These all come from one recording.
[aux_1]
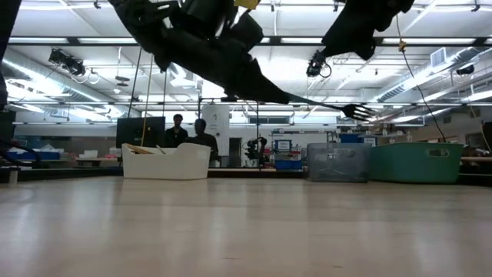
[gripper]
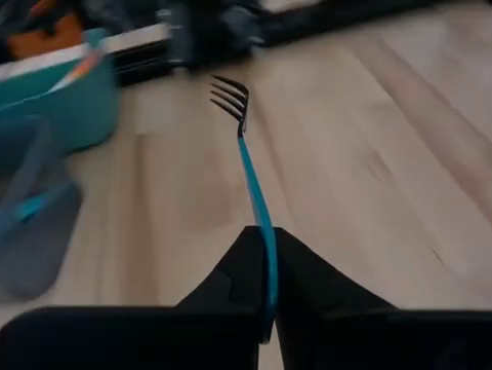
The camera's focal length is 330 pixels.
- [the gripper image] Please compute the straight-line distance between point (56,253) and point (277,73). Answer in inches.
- That's roughly 12.2 in.
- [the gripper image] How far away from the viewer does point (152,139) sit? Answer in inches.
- Looks like 14.4 in.
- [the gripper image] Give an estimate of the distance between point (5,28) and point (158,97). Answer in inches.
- Close to 93.9 in.
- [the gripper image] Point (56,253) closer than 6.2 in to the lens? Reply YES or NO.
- NO
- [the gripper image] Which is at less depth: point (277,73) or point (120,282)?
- It looks like point (120,282) is nearer.
